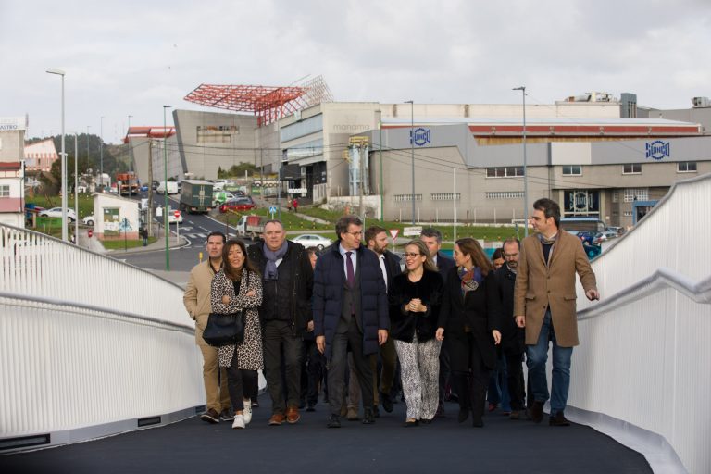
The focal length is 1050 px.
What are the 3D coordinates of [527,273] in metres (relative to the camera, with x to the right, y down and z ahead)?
(1.67, 0.36, 10.26)

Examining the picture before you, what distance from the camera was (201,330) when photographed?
11352 mm

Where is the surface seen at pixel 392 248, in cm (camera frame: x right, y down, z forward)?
(241, 76, 6944)

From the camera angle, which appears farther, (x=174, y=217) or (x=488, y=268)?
(x=174, y=217)

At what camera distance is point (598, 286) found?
1054 cm

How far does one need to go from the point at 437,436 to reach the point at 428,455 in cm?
146

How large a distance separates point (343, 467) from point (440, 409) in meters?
4.61

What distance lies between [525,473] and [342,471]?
3.92ft

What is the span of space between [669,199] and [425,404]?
4.15 metres

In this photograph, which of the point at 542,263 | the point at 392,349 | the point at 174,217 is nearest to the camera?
the point at 542,263

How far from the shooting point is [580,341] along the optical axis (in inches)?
435

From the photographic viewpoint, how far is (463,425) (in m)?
10.4

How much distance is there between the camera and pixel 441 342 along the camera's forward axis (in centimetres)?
1085

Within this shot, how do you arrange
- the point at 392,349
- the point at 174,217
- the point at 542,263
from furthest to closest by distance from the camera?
1. the point at 174,217
2. the point at 392,349
3. the point at 542,263

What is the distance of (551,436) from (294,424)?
3148 mm

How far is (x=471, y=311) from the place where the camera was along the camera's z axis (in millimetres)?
10445

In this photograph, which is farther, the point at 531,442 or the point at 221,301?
the point at 221,301

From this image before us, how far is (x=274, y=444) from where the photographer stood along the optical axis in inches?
339

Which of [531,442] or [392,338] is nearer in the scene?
[531,442]

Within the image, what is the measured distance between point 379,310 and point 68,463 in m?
4.06

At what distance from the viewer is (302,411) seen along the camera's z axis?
1376 centimetres

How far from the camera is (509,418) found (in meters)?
11.5

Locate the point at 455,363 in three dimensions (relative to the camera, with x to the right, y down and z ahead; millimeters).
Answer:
(996, 1253, 10438)
